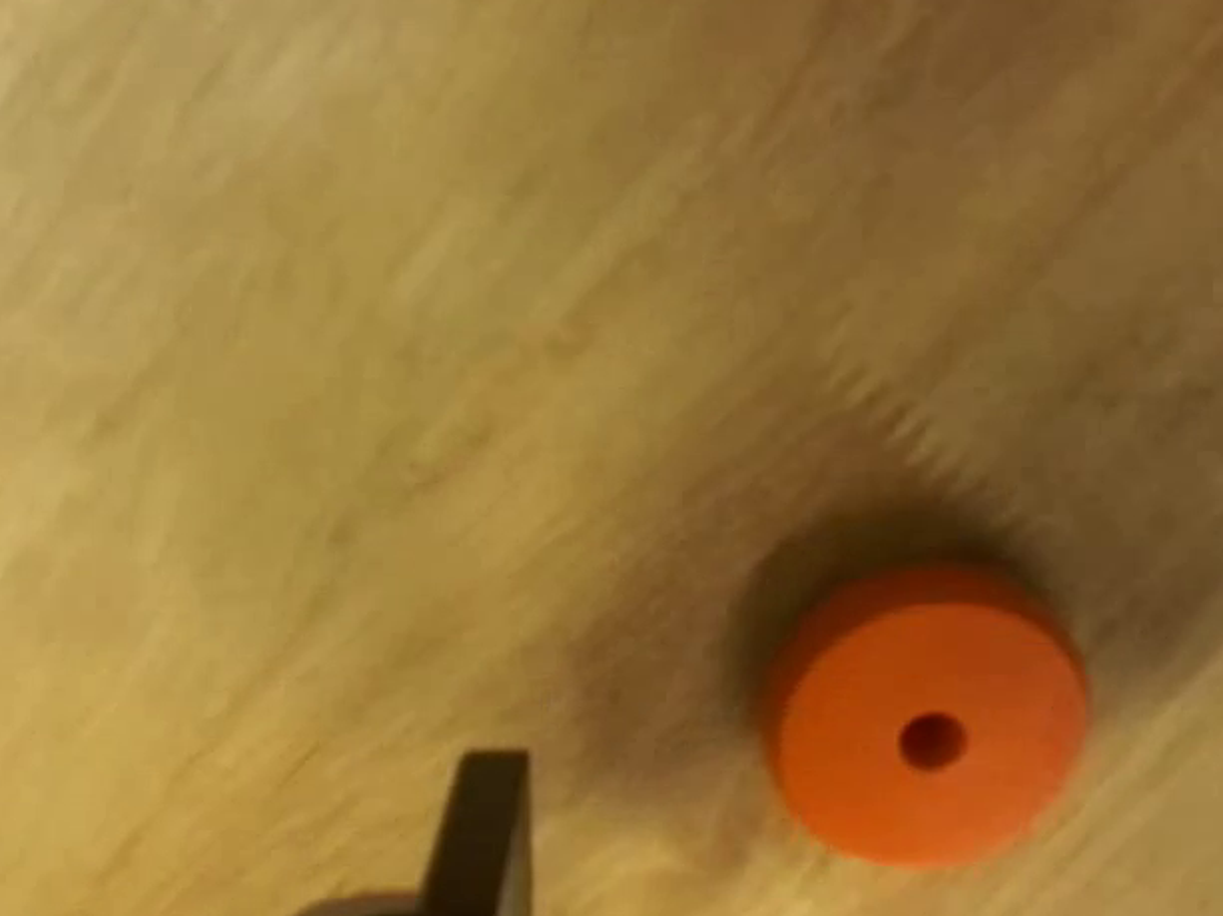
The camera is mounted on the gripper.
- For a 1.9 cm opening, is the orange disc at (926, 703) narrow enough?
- no
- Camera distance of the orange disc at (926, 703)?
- 16.2 cm
